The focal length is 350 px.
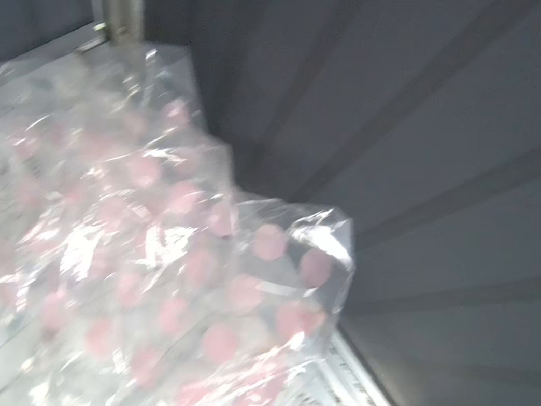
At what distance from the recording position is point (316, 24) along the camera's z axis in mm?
224

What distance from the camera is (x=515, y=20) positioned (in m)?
0.161

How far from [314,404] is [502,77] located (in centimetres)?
29.0

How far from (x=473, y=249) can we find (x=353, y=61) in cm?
12.0

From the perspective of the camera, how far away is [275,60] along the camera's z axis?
0.262 m

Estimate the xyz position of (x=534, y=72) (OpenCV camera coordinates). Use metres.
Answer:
(0.099, -0.046, 0.165)

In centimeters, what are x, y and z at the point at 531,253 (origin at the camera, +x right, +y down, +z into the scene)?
(12.6, 2.5, 20.2)

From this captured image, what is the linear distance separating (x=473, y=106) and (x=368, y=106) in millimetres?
55

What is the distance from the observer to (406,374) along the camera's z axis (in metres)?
0.334

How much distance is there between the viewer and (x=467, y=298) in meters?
0.243

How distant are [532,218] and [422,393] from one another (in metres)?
0.205

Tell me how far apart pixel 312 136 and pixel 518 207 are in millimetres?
126

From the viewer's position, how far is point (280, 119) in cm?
29.0

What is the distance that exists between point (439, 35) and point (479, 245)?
10.7cm

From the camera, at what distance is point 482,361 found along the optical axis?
10.31 inches

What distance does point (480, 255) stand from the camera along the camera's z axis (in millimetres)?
222

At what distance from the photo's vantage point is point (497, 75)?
174 millimetres

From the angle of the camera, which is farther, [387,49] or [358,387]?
[358,387]

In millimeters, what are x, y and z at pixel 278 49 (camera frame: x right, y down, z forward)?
(1, -98, 257)
